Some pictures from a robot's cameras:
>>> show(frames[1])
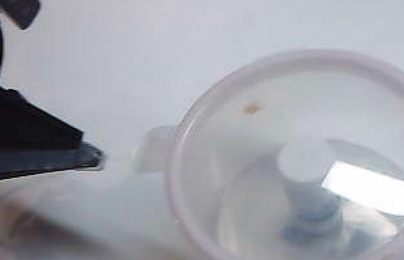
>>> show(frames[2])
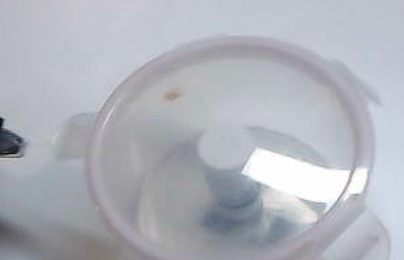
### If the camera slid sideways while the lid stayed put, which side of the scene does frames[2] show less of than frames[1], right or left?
left

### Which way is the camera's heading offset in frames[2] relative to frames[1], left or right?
right

